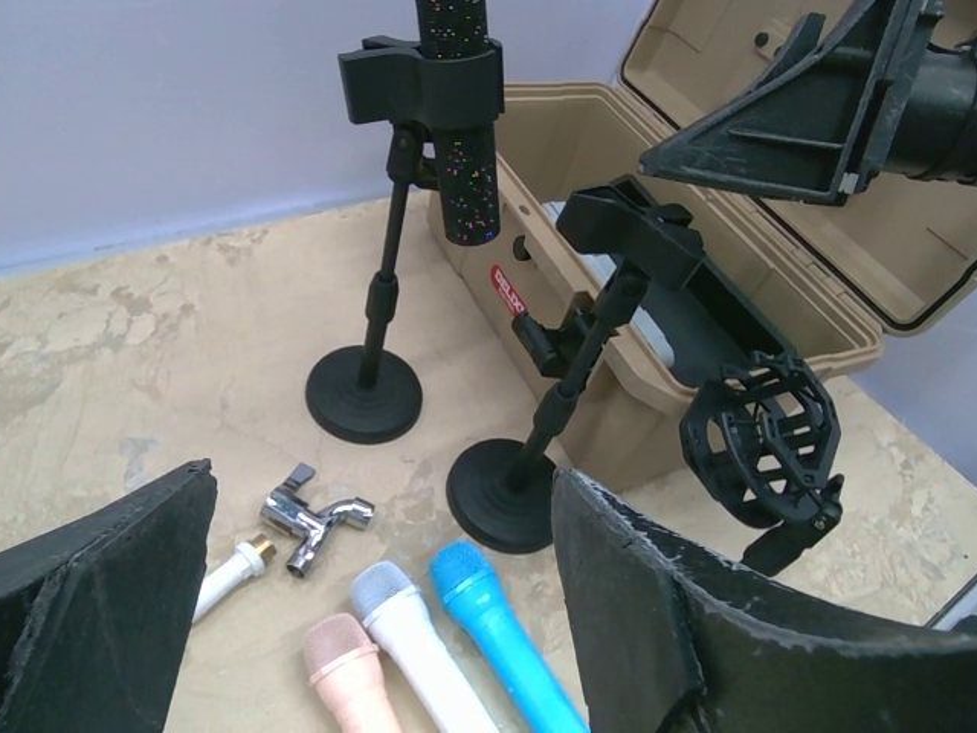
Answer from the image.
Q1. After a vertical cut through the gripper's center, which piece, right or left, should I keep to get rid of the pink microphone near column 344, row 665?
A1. Right.

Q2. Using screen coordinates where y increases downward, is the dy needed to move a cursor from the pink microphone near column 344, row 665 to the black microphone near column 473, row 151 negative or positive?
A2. Negative.

